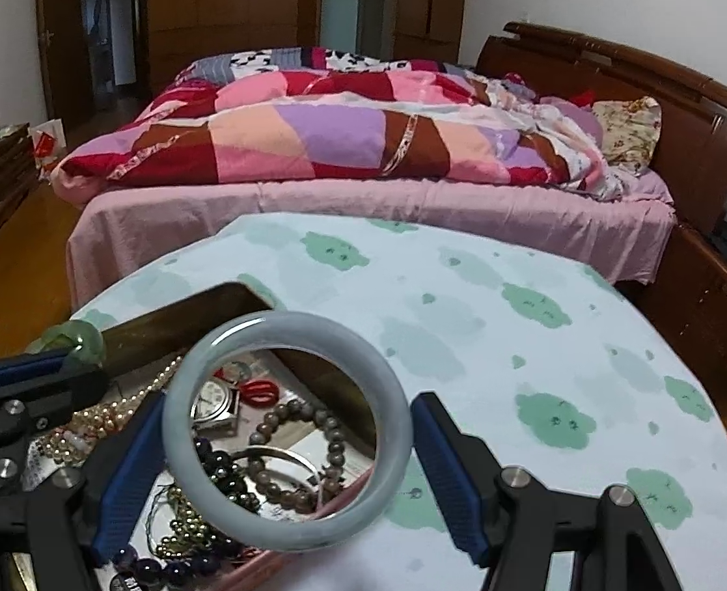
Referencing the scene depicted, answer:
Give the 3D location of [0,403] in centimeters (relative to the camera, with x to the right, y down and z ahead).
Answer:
(-11.4, 3.6, 8.5)

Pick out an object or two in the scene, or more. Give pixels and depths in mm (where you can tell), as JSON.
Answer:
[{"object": "pale bangle", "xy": [288, 428]}, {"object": "tin box", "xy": [196, 305], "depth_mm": 230}, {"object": "round table", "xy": [561, 370], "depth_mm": 282}]

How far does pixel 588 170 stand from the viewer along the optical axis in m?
1.088

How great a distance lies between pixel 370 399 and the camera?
0.395 ft

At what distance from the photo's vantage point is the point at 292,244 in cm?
35.6

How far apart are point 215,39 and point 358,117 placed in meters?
2.472

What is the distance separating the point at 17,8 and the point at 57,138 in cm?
113.8

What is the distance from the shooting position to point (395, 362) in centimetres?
27.3

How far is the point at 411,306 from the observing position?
1.044ft

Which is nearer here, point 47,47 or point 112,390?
point 112,390

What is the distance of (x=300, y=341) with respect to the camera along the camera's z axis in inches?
4.77

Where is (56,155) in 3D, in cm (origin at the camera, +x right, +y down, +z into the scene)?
(-209.6, -100.8, 205.8)

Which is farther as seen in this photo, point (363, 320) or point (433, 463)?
point (363, 320)

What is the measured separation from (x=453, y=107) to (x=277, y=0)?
2.324 metres

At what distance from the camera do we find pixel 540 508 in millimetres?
69

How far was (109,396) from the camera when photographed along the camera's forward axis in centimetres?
19.7

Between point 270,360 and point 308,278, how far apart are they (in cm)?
9.5

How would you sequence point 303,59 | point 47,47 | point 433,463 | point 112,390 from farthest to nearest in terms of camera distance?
point 47,47, point 303,59, point 112,390, point 433,463
